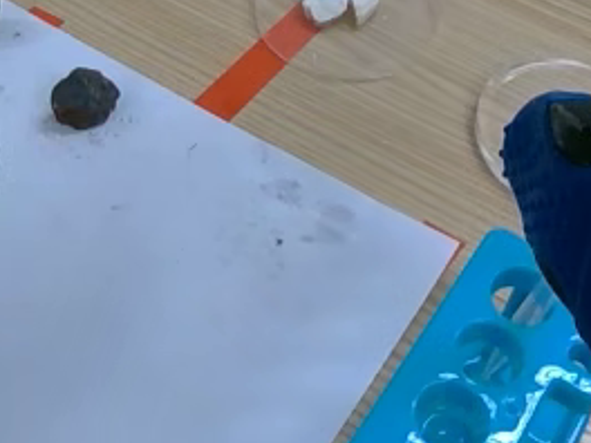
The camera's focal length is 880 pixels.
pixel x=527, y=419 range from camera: 0.286 m
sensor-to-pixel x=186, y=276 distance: 0.339 m
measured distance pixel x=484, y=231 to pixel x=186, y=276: 0.120 m
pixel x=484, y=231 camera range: 0.356 m
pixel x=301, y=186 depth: 0.365 m
